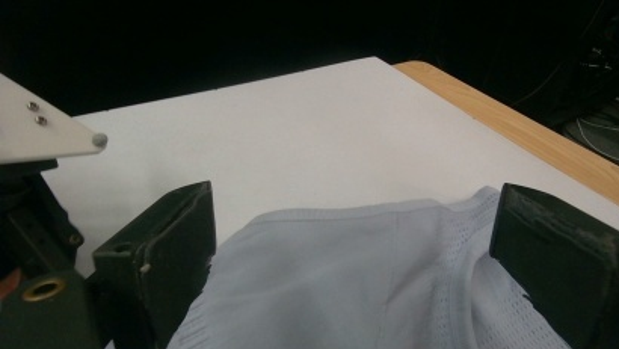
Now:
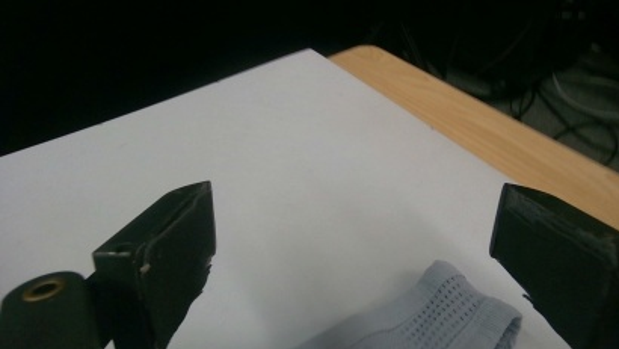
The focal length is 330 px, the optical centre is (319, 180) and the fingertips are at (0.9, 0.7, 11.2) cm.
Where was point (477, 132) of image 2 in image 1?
[510, 128]
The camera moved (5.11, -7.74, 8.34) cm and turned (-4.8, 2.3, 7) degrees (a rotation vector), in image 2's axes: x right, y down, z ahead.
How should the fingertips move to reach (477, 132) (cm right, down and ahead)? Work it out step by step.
Match in image 1: (510, 128)
Lens distortion: small
Corrected for the turn = (510, 128) rotated by (4.8, -2.3, -7) degrees = (487, 79)
Shift in y = 79 − 132 = -53 px
Pixels from centre = 79 − 180 = -101 px
Depth = (focal length × move down − pixels from centre × move ahead) ÷ shift = (330 × (-7.74) − (-101) × 8.34) ÷ (-53) = (-2554.2 − (-842.34)) ÷ (-53) = -1711.86 ÷ (-53) = 32.3 cm
Right of the camera ≈ 15.6 cm
Down from the camera ≈ -4.8 cm
From the fingertips = (right, down, depth) − fingertips = (15.6, -4.8, 32.3) − (0.9, 0.7, 11.2) = (14.7, -5.5, 21.1) cm
Between the fingers? no
